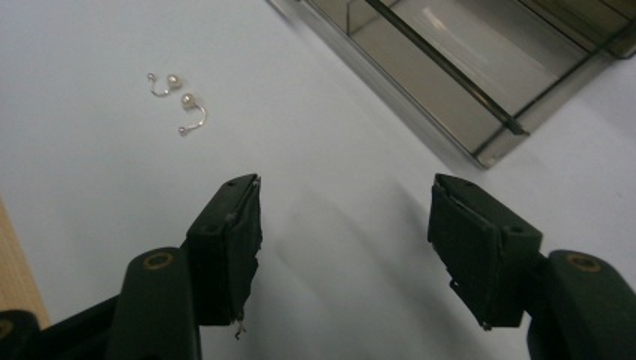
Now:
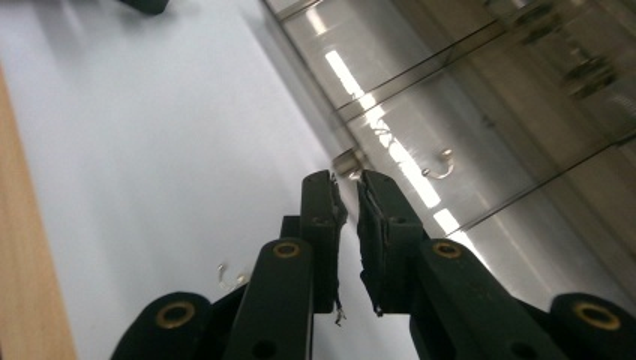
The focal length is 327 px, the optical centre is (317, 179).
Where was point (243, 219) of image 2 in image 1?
[173, 36]
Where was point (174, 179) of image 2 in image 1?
[97, 14]
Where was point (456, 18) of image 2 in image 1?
out of view
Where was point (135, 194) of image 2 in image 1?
[55, 33]
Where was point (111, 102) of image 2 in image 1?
out of view
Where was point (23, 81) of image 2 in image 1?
out of view
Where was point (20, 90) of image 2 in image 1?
out of view
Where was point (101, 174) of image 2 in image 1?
[14, 21]
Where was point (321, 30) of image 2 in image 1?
out of view
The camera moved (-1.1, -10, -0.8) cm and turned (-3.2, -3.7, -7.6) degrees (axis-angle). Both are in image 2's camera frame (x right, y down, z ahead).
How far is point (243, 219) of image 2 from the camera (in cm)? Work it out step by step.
Match in image 1: (173, 36)
Lens distortion: small
With the camera's turn undone = (173, 36) rotated by (3.2, 3.7, 7.6) degrees = (215, 1)
Shift in y = 1 − 219 = -218 px
Pixels from centre = 1 − 179 = -178 px
Depth = (focal length × move down − pixels from centre × move ahead) / shift = (327 × (-10) − (-178) × (-0.8)) / (-218) = (-3270 − 142.4) / (-218) = -3412.4 / (-218) = 15.7 cm
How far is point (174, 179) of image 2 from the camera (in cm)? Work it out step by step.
Match in image 1: (97, 14)
Lens distortion: small
With the camera's turn undone = (97, 14) rotated by (3.2, 3.7, 7.6) degrees = (144, -29)
Shift in y = -29 − 179 = -208 px
Pixels from centre = -29 − 179 = -208 px
Depth = (focal length × move down − pixels from centre × move ahead) / shift = (327 × (-10) − (-208) × (-0.8)) / (-208) = (-3270 − 166.4) / (-208) = -3436.4 / (-208) = 16.5 cm
